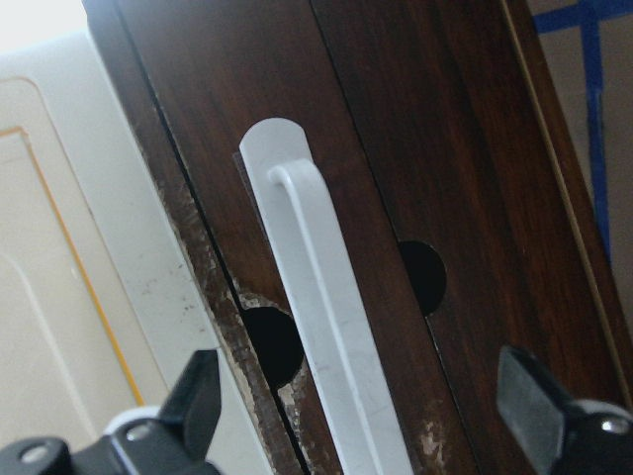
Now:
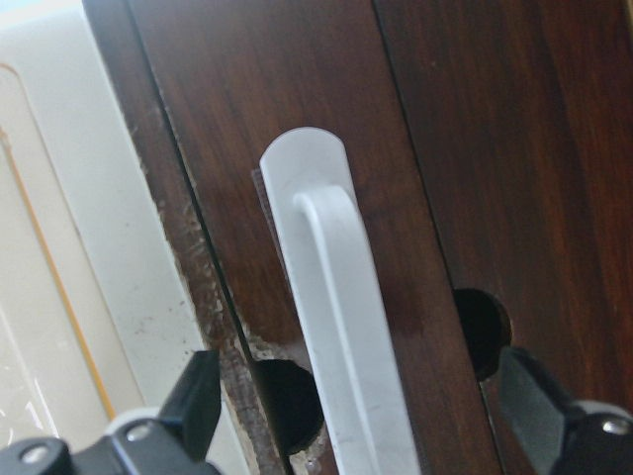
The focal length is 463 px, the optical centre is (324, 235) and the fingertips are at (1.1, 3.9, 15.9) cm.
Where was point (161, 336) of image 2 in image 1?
[164, 296]
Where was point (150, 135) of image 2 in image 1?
[150, 129]
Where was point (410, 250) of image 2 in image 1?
[362, 212]
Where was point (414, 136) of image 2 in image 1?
[357, 122]
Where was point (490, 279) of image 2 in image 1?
[425, 233]
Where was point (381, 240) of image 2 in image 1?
[338, 204]
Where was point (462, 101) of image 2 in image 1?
[391, 96]
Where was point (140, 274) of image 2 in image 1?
[145, 244]
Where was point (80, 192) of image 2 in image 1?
[91, 178]
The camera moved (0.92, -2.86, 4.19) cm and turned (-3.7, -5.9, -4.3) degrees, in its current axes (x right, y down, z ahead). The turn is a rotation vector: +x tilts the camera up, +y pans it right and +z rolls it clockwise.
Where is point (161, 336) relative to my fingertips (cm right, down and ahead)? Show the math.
In image 1: (164, 296)
Lens distortion: small
With the camera's turn undone = (164, 296) rotated by (3.7, 5.9, 4.3) degrees = (214, 254)
Parallax in y = 254 − 336 = -82 px
Pixels from centre = 254 − 235 = 19 px
Depth = (focal length × move down − pixels from centre × move ahead) / parallax = (463 × (-2.86) − 19 × 4.19) / (-82) = (-1324.18 − 79.61) / (-82) = -1403.79 / (-82) = 17.1 cm
Right of the camera = (x − centre x) × depth / focal length = (161 − 324) × 17.1 / 463 = -6.0 cm
Down from the camera = (y − centre y) × depth / focal length = (336 − 235) × 17.1 / 463 = 3.7 cm
From the fingertips = (right, down, depth) − fingertips = (-6.0, 3.7, 17.1) − (1.1, 3.9, 15.9) = (-7.1, -0.2, 1.2) cm
Would the fingertips close on that exact spot? no
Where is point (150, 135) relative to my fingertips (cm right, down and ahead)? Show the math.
In image 1: (150, 129)
Lens distortion: small
With the camera's turn undone = (150, 129) rotated by (3.7, 5.9, 4.3) degrees = (209, 90)
Parallax in x = 209 − 150 = 59 px
Pixels from centre = 209 − 324 = -115 px
Depth = (focal length × move right − pixels from centre × move ahead) / parallax = (463 × 0.92 − (-115) × 4.19) / 59 = (425.96 − (-481.85)) / 59 = 907.81 / 59 = 15.4 cm
Right of the camera = (x − centre x) × depth / focal length = (150 − 324) × 15.4 / 463 = -5.8 cm
Down from the camera = (y − centre y) × depth / focal length = (135 − 235) × 15.4 / 463 = -3.3 cm
From the fingertips = (right, down, depth) − fingertips = (-5.8, -3.3, 15.4) − (1.1, 3.9, 15.9) = (-6.9, -7.2, -0.5) cm
Would the fingertips close on that exact spot? no
